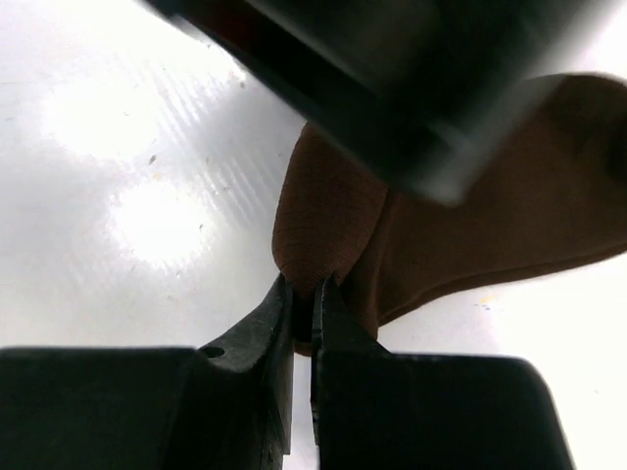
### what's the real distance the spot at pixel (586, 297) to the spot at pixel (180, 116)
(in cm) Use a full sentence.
As the crow flies, the spot at pixel (586, 297) to the spot at pixel (180, 116) is 20.8 cm.

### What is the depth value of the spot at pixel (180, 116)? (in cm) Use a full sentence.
The camera is separated from the spot at pixel (180, 116) by 16.7 cm.

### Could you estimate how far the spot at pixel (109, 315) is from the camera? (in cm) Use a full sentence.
The spot at pixel (109, 315) appears at a camera distance of 16.8 cm.

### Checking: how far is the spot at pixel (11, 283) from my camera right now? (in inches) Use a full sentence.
The z-distance from the camera to the spot at pixel (11, 283) is 6.5 in.

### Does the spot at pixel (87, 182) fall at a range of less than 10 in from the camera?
Yes.

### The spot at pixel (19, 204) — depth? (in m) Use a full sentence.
Seen from the camera, the spot at pixel (19, 204) lies at a depth of 0.163 m.

